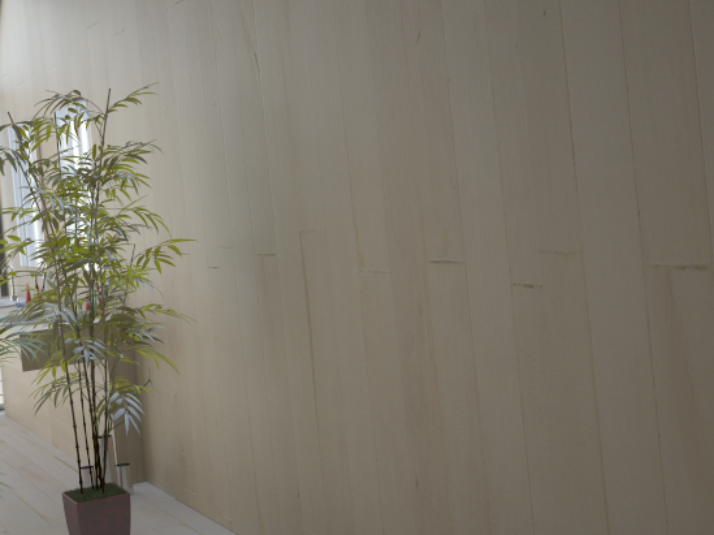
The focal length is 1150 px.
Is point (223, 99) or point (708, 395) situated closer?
point (708, 395)

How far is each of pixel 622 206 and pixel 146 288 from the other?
10.1 ft

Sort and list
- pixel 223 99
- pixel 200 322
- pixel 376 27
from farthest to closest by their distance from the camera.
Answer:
pixel 200 322, pixel 223 99, pixel 376 27

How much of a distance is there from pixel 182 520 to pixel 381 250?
1.96m

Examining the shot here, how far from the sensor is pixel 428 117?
3.02m

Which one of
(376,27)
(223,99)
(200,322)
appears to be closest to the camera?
(376,27)

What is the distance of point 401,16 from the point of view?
10.1 ft

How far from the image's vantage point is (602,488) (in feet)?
8.57

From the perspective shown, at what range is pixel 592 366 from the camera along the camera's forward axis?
259 centimetres

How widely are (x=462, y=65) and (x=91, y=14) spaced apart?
3.05m

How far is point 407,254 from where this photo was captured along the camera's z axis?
10.5 feet

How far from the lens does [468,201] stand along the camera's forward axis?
2910 mm

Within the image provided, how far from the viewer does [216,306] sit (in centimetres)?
443

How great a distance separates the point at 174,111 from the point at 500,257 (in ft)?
7.05

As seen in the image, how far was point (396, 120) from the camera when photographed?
3159 mm

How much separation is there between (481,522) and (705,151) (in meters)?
1.23

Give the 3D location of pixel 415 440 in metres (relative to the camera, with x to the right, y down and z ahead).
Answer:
(0.16, 0.48, 3.27)

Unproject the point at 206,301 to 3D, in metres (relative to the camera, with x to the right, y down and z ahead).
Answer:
(-0.59, 0.13, 4.52)

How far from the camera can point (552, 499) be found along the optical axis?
9.09 ft

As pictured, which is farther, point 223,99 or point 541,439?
point 223,99

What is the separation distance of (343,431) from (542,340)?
108cm

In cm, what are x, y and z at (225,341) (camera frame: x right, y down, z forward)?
(-50, 28, 439)

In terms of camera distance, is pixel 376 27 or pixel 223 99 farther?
pixel 223 99
